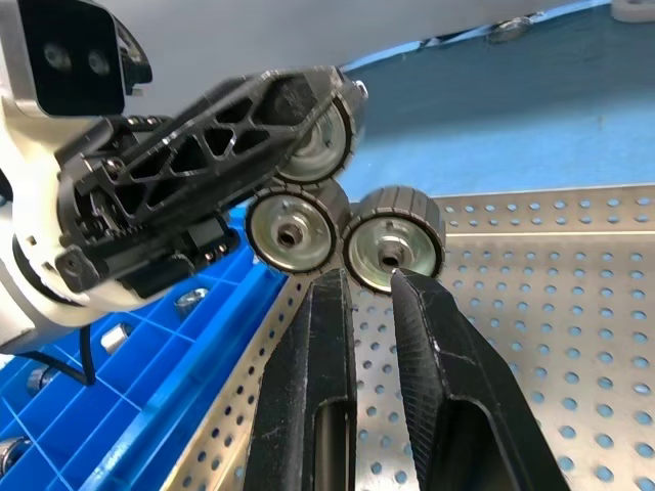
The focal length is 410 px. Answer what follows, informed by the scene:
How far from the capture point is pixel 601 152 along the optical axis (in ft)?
1.008

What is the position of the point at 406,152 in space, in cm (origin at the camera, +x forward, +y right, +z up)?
(42.5, 8.8, 10.2)

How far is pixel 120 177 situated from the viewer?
107 mm

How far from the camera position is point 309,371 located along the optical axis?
63 millimetres

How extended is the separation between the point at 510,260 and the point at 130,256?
0.808 feet

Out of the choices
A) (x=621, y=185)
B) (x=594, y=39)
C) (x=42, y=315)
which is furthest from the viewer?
(x=594, y=39)

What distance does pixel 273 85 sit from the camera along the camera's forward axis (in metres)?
0.094

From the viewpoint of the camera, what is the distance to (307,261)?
152 mm

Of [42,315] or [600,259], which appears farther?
[600,259]

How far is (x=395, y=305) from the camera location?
9.5 cm

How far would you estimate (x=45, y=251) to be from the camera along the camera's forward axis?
0.401 ft

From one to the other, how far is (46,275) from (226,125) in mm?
83

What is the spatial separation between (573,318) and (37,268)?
26.1 centimetres

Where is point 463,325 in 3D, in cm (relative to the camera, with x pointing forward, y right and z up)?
(7.2, 2.5, -1.4)

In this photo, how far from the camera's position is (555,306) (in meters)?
0.241

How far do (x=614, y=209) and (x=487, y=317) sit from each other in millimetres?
107

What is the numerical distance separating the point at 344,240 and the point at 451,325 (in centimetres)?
7.5

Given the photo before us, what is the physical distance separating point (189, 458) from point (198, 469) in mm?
11

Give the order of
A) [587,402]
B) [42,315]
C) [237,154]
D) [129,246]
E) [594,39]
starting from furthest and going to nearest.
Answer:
1. [594,39]
2. [587,402]
3. [42,315]
4. [129,246]
5. [237,154]

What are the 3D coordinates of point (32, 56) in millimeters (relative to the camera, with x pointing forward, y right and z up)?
(116, -86, 57)

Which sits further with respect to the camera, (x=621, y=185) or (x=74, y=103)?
(x=621, y=185)

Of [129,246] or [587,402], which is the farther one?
[587,402]

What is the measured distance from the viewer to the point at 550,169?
31.9cm
